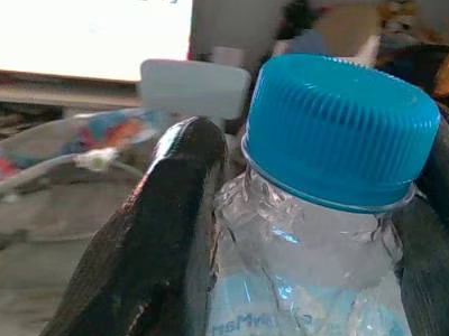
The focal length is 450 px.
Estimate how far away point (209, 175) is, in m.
0.074
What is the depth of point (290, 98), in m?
0.067
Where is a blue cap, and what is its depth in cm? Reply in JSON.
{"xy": [341, 132], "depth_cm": 6.4}
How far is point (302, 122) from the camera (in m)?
0.066
